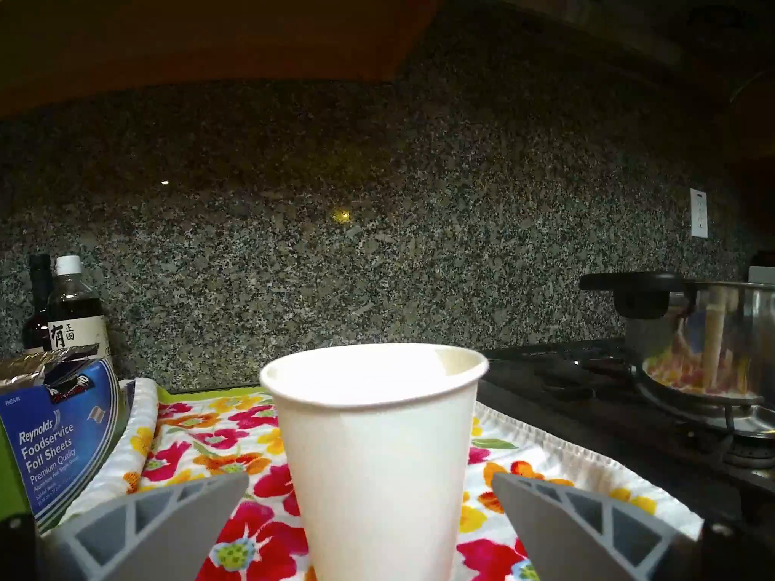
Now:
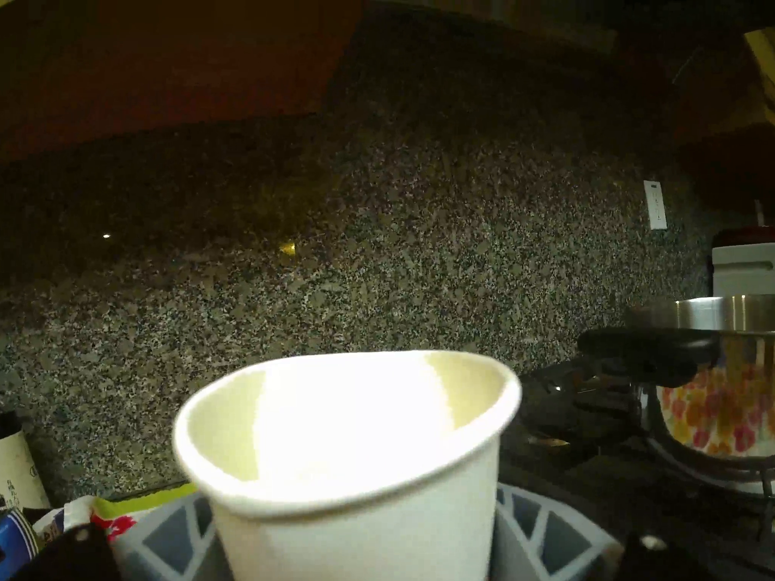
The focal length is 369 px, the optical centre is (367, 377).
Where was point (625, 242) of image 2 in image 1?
[664, 242]
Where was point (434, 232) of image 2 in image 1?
[483, 203]
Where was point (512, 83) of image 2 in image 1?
[573, 79]
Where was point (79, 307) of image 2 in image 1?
[166, 222]
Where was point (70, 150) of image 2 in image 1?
[173, 87]
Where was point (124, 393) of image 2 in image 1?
[194, 302]
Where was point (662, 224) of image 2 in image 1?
[703, 233]
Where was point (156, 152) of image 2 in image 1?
[248, 99]
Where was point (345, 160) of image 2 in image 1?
[412, 127]
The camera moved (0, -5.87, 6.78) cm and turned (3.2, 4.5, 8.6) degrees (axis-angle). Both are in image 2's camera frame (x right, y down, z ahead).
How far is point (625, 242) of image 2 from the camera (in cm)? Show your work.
Same point in image 1: (664, 242)
Lens distortion: too large to triangulate
Depth by eye ≈ 71.2 cm
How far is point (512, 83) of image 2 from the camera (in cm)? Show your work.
Same point in image 1: (573, 79)
Lens distortion: too large to triangulate
Depth by eye ≈ 57.2 cm
